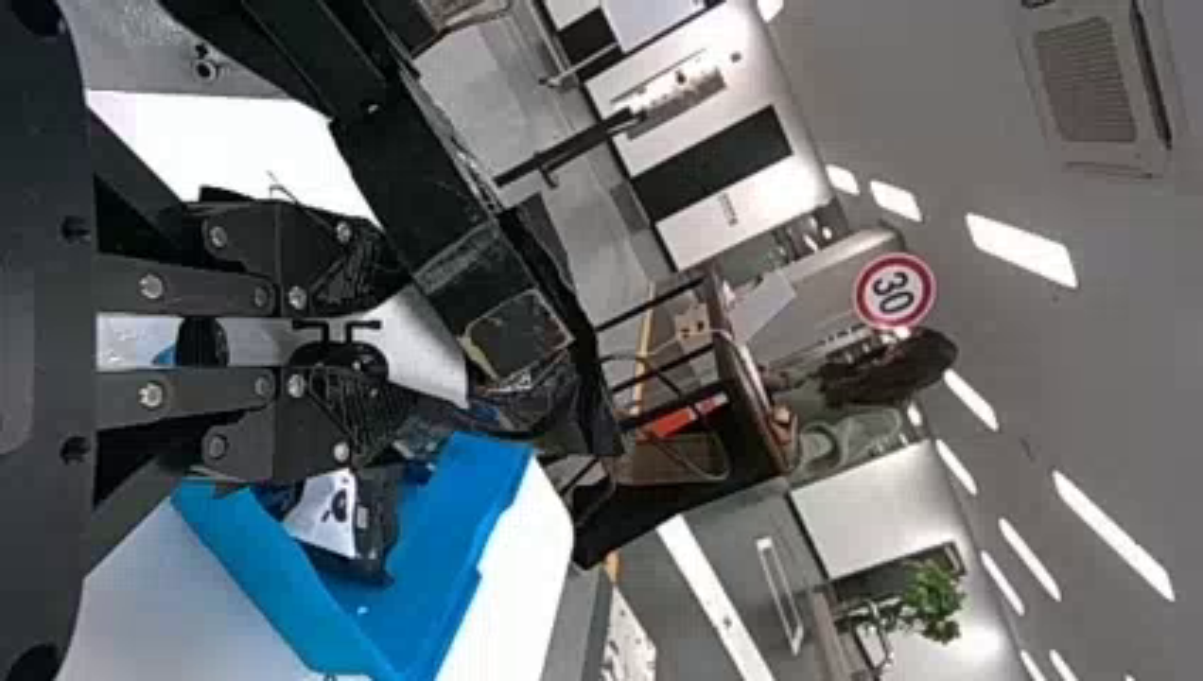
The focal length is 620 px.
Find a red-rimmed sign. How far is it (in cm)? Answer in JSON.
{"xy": [863, 290], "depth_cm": 343.2}
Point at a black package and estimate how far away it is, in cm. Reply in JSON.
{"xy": [341, 517], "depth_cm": 39.6}
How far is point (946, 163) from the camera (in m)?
4.171
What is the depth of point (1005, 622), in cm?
638.6
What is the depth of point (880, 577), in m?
6.713
